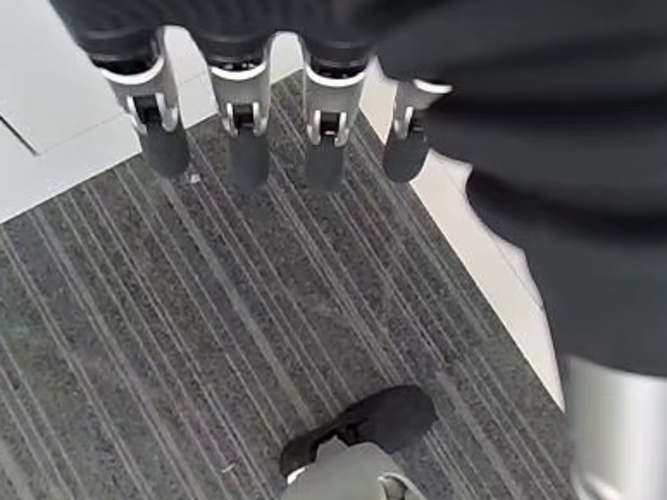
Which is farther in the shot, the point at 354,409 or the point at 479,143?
the point at 354,409

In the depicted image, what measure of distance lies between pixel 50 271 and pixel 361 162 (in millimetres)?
394

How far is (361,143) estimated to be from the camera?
69.0cm

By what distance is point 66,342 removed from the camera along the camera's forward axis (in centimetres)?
62.0

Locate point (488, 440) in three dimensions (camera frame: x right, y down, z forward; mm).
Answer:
(179, 220, 605)

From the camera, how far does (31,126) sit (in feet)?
1.790

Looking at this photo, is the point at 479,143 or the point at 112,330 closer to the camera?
the point at 479,143

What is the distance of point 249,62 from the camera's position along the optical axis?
0.502 feet

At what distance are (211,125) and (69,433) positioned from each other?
403 millimetres

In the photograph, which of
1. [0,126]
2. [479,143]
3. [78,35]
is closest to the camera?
[479,143]

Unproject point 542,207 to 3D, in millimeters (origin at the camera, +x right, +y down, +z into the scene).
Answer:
(26, -5, 67)

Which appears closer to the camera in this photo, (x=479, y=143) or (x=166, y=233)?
(x=479, y=143)

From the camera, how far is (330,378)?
2.031 feet

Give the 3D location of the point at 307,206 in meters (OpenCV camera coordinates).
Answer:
(-0.031, -0.054, 0.668)

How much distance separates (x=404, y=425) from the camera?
23.80 inches

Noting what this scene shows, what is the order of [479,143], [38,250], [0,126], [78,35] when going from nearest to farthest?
1. [479,143]
2. [78,35]
3. [0,126]
4. [38,250]

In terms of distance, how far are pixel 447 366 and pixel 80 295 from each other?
17.33 inches

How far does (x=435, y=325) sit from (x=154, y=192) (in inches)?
14.84

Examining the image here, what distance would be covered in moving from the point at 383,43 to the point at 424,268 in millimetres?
594

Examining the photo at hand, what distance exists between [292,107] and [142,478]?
1.566 feet

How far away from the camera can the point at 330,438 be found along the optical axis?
1.866 feet

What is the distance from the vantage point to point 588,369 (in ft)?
0.244

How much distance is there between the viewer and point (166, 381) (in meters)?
0.611
